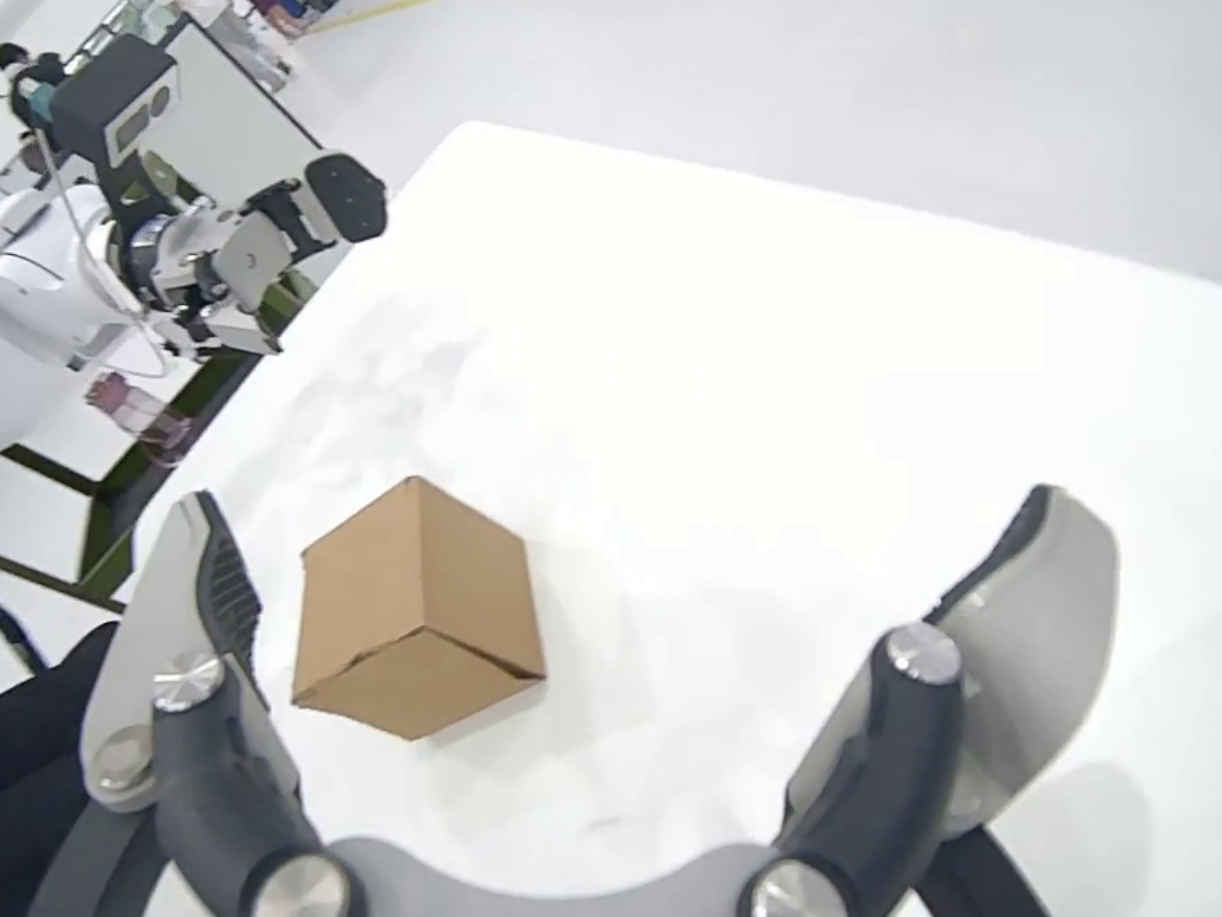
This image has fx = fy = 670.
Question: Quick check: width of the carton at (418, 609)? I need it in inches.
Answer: 4.3

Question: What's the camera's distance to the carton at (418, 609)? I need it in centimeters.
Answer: 26.6

